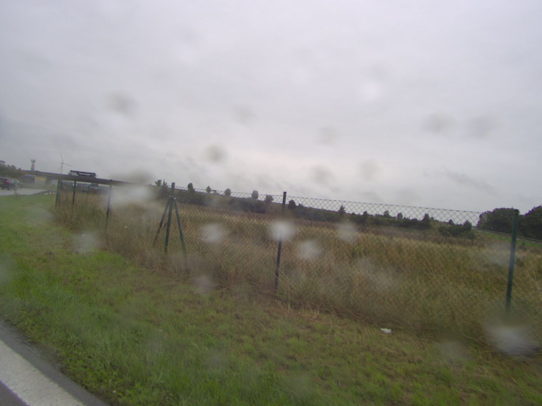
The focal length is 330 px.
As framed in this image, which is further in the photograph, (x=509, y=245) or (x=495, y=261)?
(x=509, y=245)

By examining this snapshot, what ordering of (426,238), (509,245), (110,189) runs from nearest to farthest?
1. (110,189)
2. (426,238)
3. (509,245)

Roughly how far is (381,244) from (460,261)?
659 cm

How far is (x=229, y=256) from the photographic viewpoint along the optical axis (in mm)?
7483

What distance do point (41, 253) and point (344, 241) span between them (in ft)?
86.2

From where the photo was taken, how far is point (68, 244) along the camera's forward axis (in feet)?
28.4

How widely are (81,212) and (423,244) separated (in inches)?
1128

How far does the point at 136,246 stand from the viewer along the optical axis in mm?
7611

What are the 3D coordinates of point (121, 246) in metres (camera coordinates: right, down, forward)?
(-3.69, 1.05, 8.21)

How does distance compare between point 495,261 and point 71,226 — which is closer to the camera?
point 71,226

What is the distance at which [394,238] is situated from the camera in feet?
103

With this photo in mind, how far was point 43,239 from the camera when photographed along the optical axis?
885 cm

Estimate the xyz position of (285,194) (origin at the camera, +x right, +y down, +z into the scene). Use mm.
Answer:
(233, -131, 5463)

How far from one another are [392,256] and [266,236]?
11.2m

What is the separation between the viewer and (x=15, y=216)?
13.8m

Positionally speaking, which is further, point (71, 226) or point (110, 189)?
point (71, 226)

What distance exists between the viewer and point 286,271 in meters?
6.77

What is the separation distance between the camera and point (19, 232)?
9506mm

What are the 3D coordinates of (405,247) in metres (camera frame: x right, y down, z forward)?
(12.07, 3.82, 29.99)

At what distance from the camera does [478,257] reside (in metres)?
29.5

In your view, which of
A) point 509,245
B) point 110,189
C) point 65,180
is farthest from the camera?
point 509,245

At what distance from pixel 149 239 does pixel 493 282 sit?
1132 inches

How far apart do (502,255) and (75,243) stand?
3449cm
